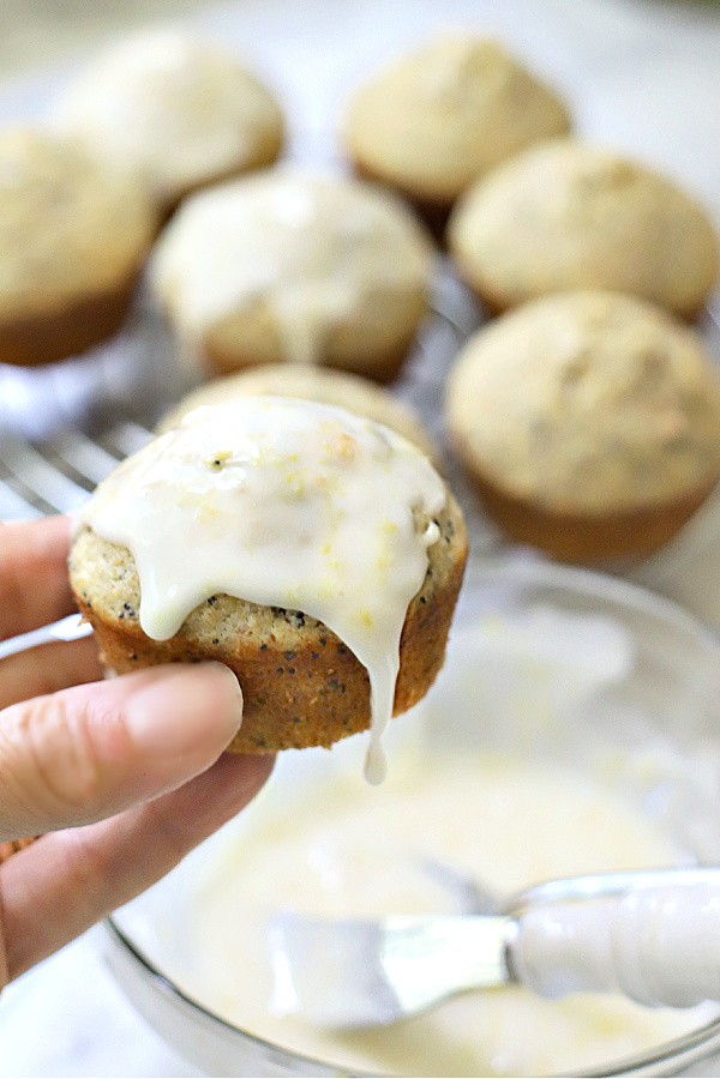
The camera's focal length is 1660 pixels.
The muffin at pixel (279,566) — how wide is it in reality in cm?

~6.0 centimeters

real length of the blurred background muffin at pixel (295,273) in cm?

~7.8 centimeters

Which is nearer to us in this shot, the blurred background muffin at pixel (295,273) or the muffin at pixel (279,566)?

The muffin

